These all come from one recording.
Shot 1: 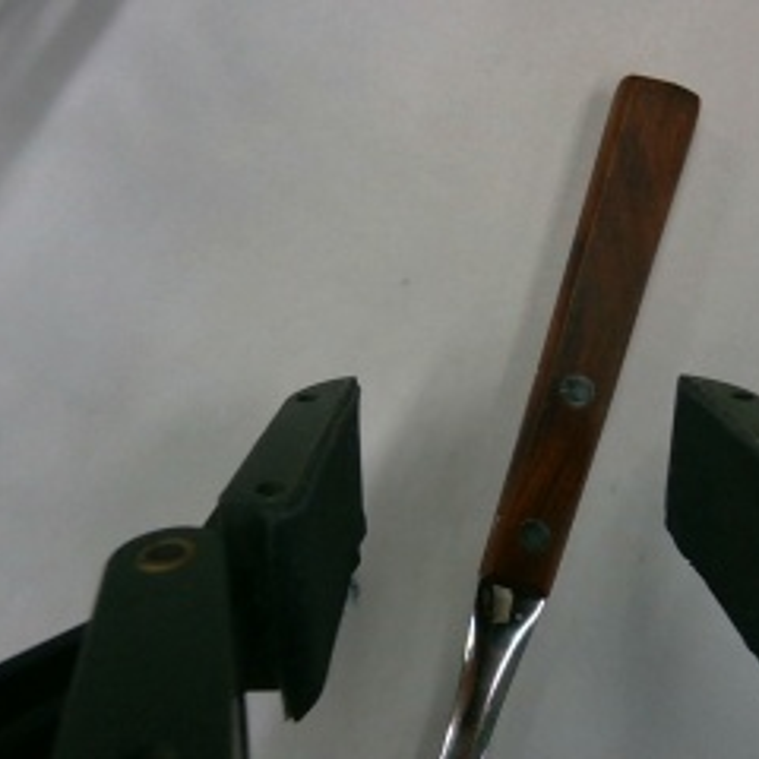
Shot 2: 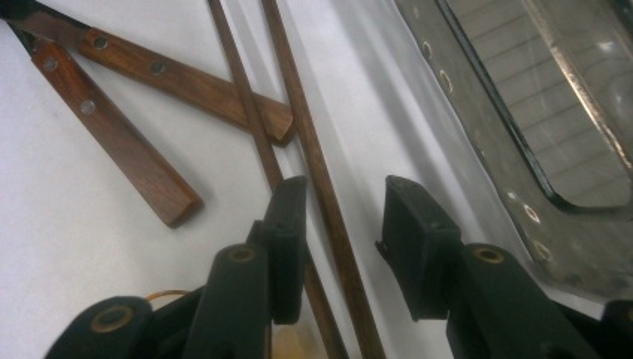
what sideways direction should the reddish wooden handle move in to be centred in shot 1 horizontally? left
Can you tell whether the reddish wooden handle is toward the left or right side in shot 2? left
